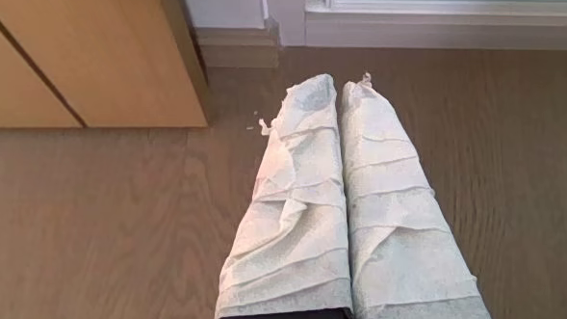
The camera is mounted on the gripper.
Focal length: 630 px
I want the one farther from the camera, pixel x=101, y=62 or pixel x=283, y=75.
pixel x=283, y=75
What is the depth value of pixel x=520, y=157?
770 mm
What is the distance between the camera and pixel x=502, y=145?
775 mm
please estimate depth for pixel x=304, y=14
772 mm
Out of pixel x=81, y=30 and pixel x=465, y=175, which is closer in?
pixel x=81, y=30
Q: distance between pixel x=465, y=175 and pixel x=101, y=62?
439 mm
